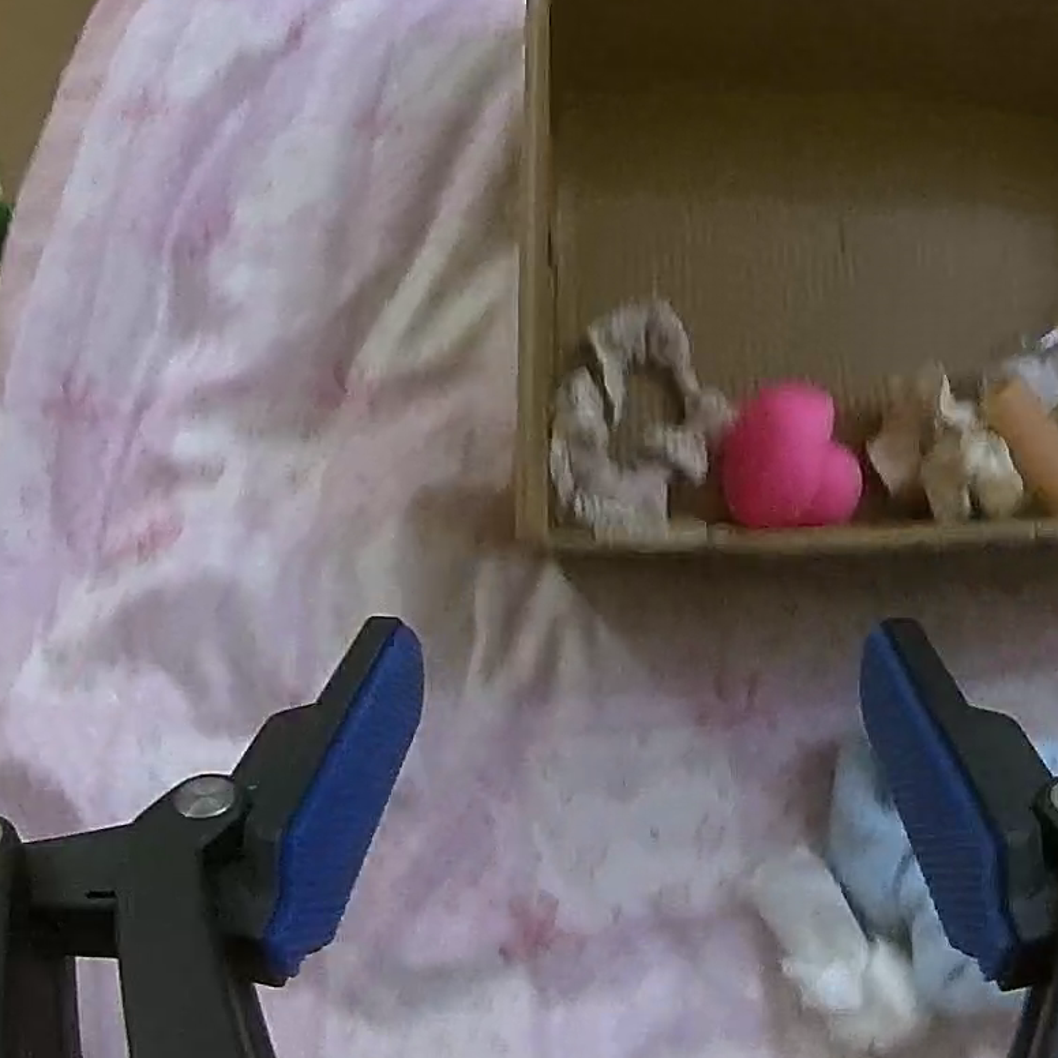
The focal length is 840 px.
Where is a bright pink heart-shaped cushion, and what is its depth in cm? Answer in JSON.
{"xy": [787, 457], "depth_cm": 24.4}
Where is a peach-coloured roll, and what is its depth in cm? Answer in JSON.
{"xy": [1045, 442], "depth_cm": 25.4}
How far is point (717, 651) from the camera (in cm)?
24.8
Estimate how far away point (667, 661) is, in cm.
24.5
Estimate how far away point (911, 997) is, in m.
0.168
